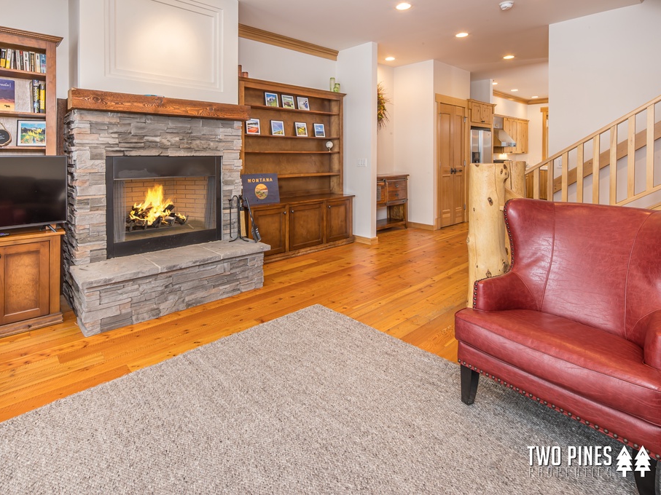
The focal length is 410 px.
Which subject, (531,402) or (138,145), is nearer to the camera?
(531,402)

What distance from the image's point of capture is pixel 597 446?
178cm

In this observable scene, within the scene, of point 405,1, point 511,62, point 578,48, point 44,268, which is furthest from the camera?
point 511,62

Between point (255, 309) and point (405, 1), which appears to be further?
point (405, 1)

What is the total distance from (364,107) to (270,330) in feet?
12.6

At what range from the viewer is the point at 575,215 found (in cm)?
214

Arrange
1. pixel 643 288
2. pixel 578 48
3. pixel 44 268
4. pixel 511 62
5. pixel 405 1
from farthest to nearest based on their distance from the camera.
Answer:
pixel 511 62 → pixel 578 48 → pixel 405 1 → pixel 44 268 → pixel 643 288

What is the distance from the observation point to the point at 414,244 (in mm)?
5834

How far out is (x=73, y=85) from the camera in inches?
132

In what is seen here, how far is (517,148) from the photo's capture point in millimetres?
10474

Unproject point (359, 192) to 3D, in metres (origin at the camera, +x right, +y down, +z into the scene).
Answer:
(0.41, -0.79, 5.86)

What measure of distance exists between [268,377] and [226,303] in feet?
4.38

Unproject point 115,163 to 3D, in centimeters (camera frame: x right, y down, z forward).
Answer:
(-174, -68, 321)

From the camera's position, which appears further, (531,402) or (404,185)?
(404,185)

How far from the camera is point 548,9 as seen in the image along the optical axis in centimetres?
452

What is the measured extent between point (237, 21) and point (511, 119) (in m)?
8.26

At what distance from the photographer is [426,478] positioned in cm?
157

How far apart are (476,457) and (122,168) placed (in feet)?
10.4

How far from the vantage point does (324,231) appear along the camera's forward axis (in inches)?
216

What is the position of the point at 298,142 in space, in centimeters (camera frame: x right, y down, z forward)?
(-45, -147, 568)

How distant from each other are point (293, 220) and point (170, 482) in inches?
147

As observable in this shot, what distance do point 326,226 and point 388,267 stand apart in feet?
4.02

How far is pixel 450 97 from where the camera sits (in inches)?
276
